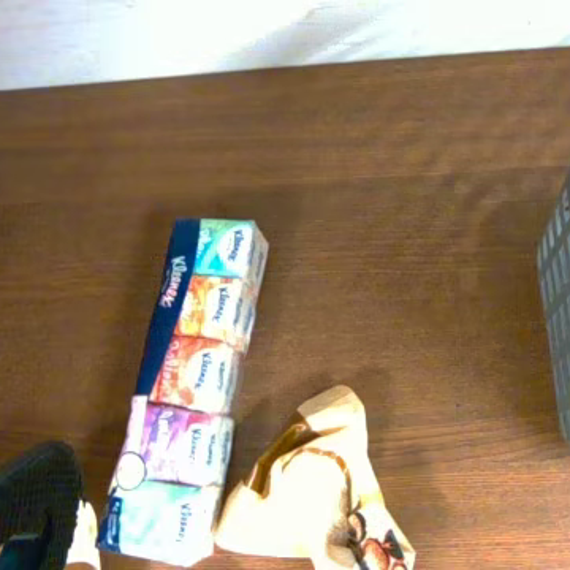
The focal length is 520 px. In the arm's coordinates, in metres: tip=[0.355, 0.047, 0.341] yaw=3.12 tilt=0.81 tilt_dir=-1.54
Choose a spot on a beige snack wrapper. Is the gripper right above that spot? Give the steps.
Beige snack wrapper: pixel (306, 512)
Spot straight below the gripper: (377, 473)
Offset right in the image: about -0.052 m
Offset up in the image: about -0.028 m
Image right, in the arm's axes = (cos(yaw), sin(yaw)) = (cos(3.12), sin(3.12)) = (-1.000, 0.022)
Image up, in the arm's axes = (-sin(yaw), cos(yaw)) = (-0.022, -1.000)
Move = offset right * image right + offset up * image up = -0.052 * (-1.000, 0.022) + (-0.028) * (-0.022, -1.000) = (0.053, 0.027) m
Target = tip + move = (0.355, 0.047) + (0.053, 0.027) = (0.408, 0.074) m
Length of the move = sqrt(0.053^2 + 0.027^2) = 0.059 m
Lined up (within 0.02 m)? 0.059 >= 0.02, so no
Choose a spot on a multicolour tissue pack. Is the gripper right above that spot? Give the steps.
Multicolour tissue pack: pixel (168, 477)
Spot straight below the gripper: (377, 473)
Offset right in the image: about -0.152 m
Offset up in the image: about -0.004 m
Image right, in the arm's axes = (cos(yaw), sin(yaw)) = (cos(3.12), sin(3.12)) = (-1.000, 0.022)
Image up, in the arm's axes = (-sin(yaw), cos(yaw)) = (-0.022, -1.000)
Move = offset right * image right + offset up * image up = -0.152 * (-1.000, 0.022) + (-0.004) * (-0.022, -1.000) = (0.152, 0.001) m
Target = tip + move = (0.355, 0.047) + (0.152, 0.001) = (0.507, 0.048) m
Length of the move = sqrt(0.152^2 + 0.001^2) = 0.152 m
Lined up (within 0.02 m)? 0.152 >= 0.02, so no
